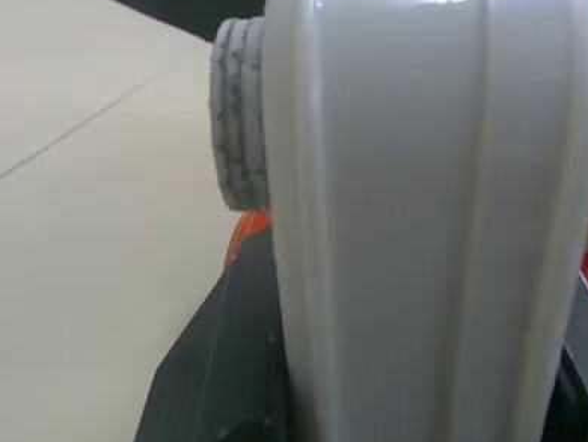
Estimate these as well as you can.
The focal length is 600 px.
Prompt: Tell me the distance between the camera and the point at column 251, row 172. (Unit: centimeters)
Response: 6.5 cm

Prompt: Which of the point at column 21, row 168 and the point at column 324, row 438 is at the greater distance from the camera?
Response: the point at column 21, row 168

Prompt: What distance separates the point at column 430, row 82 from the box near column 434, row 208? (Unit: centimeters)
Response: 1.2 cm

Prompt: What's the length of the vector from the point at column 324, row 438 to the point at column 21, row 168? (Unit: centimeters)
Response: 38.7 cm

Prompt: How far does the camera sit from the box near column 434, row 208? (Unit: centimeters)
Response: 5.9 cm

